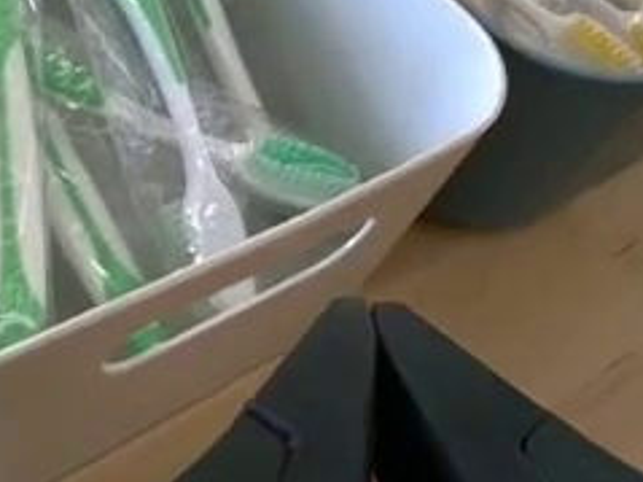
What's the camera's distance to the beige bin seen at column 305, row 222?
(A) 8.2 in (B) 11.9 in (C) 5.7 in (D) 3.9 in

(C)

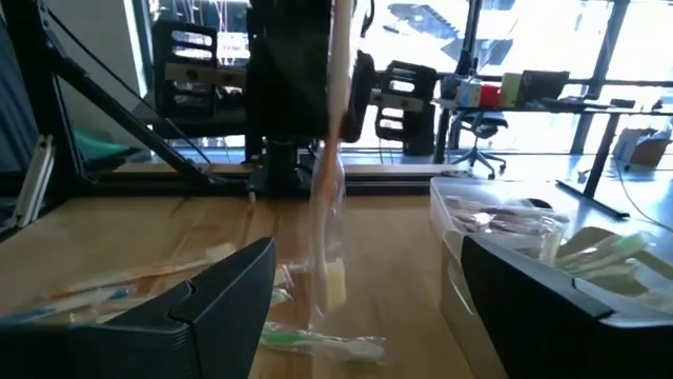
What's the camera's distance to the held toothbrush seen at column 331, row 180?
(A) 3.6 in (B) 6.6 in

(B)

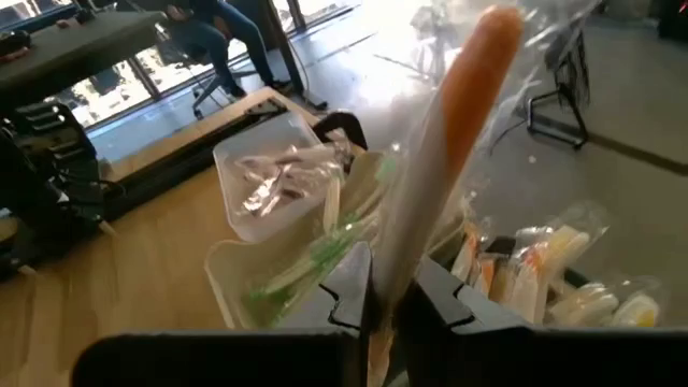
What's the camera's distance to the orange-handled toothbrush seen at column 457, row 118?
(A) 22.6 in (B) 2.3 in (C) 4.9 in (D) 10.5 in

(B)

